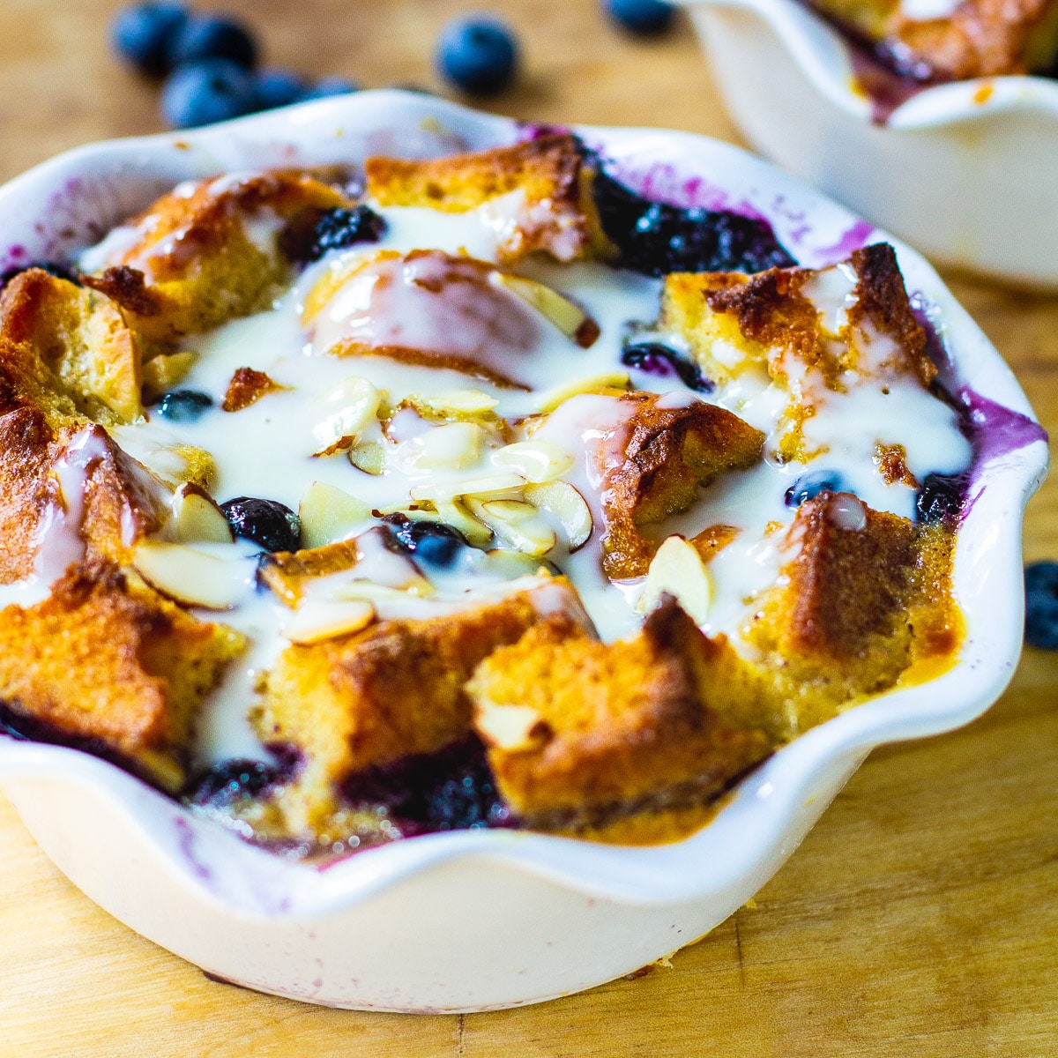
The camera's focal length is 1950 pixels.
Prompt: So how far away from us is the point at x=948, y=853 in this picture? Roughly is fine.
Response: ~26 centimeters

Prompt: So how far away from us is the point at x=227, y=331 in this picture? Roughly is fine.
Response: ~27 centimeters

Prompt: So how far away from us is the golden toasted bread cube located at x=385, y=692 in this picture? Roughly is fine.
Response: ~22 centimeters

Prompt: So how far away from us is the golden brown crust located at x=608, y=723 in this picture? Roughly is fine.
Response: ~22 centimeters

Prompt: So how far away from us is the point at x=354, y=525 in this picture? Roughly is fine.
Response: ~24 centimeters

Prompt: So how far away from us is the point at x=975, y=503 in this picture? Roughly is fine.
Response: ~25 centimeters

